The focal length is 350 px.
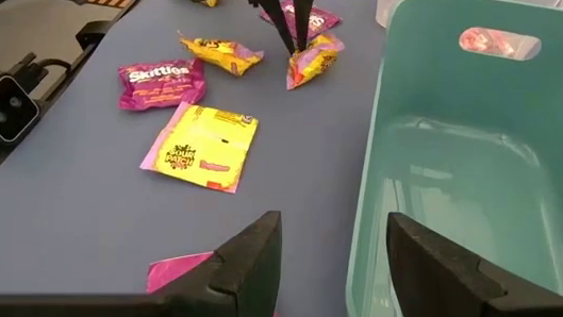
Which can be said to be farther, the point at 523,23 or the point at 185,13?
the point at 185,13

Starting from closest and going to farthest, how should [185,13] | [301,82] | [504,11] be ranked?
[504,11] → [301,82] → [185,13]

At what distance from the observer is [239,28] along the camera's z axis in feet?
1.384

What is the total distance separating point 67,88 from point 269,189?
0.233 metres

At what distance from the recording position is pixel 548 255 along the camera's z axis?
0.790 ft

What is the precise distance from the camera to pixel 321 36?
384 mm

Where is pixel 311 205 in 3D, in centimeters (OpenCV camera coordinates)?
(2.4, 3.8, 27.4)

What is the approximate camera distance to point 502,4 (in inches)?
9.45

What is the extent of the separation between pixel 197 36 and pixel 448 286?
15.88 inches

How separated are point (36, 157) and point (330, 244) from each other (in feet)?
0.838

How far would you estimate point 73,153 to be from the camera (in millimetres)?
306

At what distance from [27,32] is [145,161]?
1.998 m

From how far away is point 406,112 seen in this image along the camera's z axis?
315mm

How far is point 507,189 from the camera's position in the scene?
0.908 ft

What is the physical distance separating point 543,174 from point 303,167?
0.207 meters

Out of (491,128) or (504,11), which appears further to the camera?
(491,128)

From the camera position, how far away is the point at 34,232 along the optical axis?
262mm

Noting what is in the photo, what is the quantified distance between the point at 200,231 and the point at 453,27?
24.8cm

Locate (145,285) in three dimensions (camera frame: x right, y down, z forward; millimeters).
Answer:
(-92, 86, 238)

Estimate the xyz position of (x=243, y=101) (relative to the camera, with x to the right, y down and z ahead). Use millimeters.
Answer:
(-37, -56, 345)

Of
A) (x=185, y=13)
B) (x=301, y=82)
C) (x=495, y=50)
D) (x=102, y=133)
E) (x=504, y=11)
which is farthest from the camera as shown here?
(x=185, y=13)

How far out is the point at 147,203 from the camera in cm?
27.6
